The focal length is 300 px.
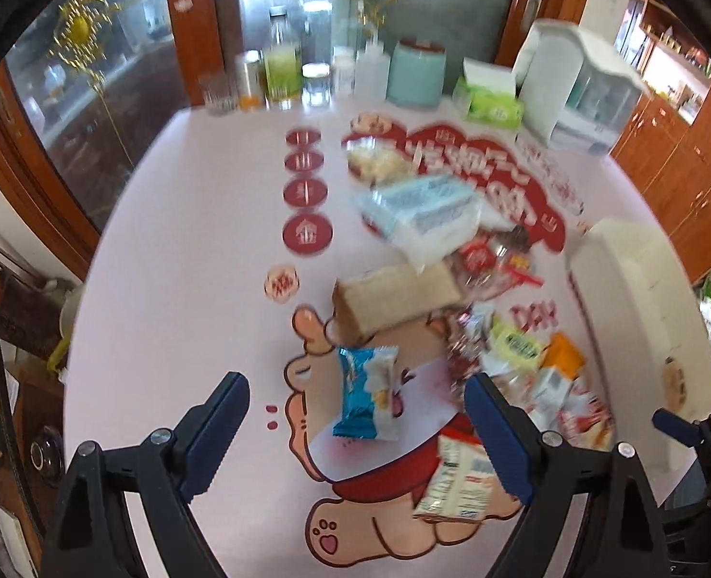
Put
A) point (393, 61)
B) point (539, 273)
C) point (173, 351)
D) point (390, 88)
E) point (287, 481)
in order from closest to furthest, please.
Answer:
1. point (287, 481)
2. point (173, 351)
3. point (539, 273)
4. point (393, 61)
5. point (390, 88)

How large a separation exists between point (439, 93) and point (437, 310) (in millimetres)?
459

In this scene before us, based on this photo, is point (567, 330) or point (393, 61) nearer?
point (567, 330)

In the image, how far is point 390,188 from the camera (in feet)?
1.09

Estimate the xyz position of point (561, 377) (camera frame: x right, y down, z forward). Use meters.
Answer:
(0.205, 0.086, 0.231)

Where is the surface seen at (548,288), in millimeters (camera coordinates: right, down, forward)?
(235, -2, 305)

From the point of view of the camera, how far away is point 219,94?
0.43 m

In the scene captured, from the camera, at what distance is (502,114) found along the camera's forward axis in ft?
1.53

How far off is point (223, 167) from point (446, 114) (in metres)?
0.42

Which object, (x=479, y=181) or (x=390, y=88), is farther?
(x=390, y=88)

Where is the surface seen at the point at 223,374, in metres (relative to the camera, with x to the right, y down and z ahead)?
(-0.118, 0.076, 0.238)

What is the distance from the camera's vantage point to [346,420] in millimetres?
212

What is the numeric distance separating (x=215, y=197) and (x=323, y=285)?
0.20 m

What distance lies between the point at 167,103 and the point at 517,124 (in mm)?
820

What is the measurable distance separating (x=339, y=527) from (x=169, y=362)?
8.42 inches

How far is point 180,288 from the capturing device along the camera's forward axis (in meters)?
0.28

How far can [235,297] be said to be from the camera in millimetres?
276

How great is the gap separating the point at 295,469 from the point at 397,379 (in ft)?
0.38

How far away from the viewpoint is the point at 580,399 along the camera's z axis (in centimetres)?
21.9

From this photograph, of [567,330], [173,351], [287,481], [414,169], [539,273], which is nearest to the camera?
[287,481]

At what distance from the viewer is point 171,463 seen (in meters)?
0.06

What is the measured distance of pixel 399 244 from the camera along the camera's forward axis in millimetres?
284

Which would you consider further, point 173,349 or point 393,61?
point 393,61
